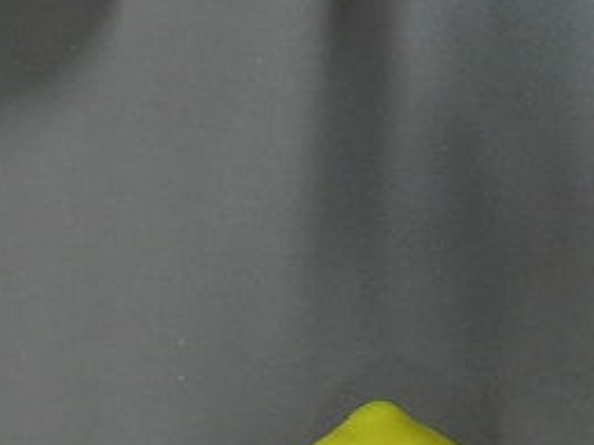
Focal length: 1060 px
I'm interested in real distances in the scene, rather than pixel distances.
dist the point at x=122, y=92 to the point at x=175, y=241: 58mm
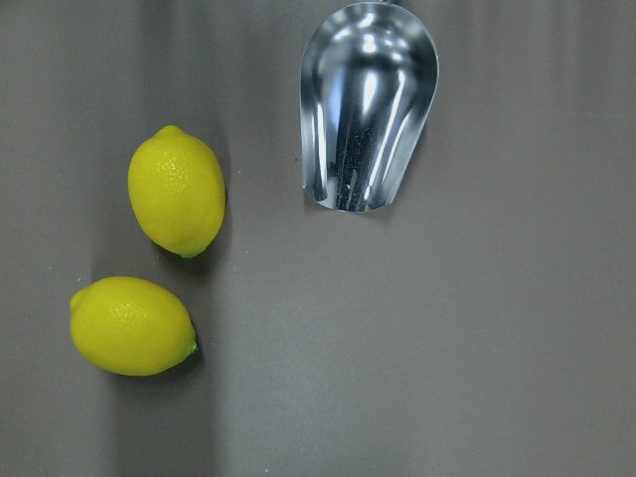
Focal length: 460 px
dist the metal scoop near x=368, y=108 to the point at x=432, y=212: 99mm
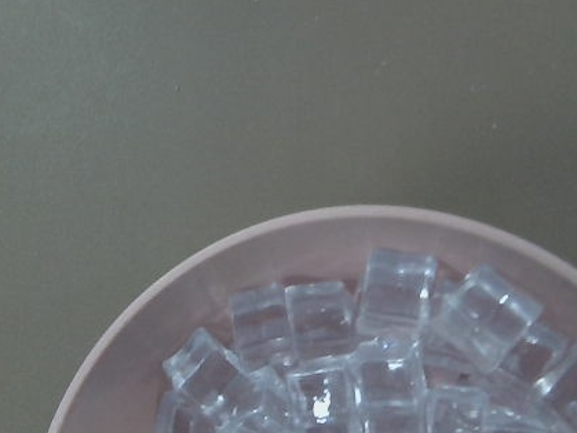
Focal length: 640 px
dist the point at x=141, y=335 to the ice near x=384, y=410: 83mm
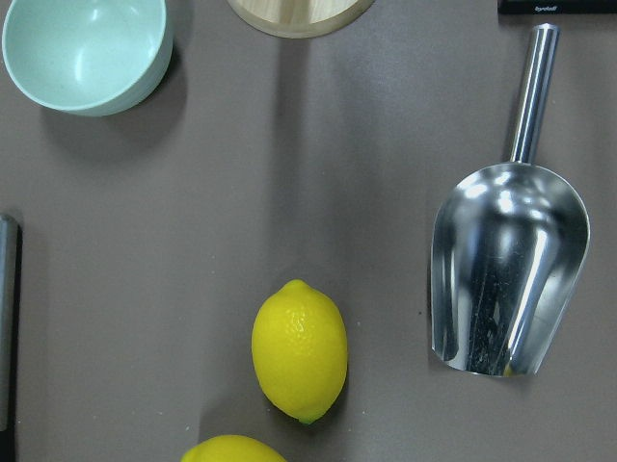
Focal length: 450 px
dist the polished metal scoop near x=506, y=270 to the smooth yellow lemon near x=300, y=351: 150mm
